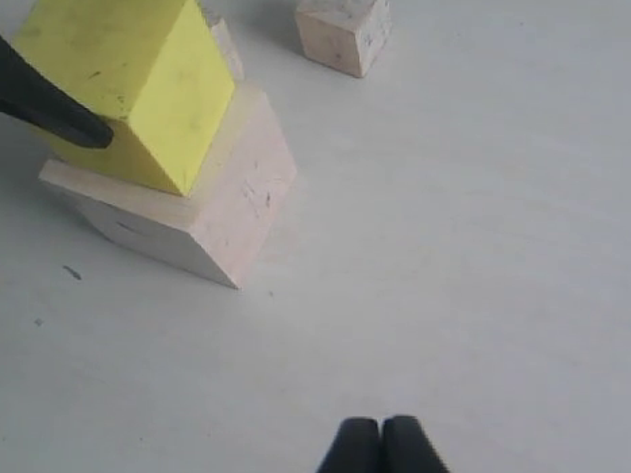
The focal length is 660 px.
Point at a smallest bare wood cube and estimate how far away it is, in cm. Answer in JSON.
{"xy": [342, 18], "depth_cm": 37.1}
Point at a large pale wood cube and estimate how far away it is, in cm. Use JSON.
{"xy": [207, 233], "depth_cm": 30.7}
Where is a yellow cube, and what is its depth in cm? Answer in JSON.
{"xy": [129, 50], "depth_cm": 24.9}
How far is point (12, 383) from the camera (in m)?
0.360
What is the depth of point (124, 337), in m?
0.363
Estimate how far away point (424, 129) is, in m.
0.389
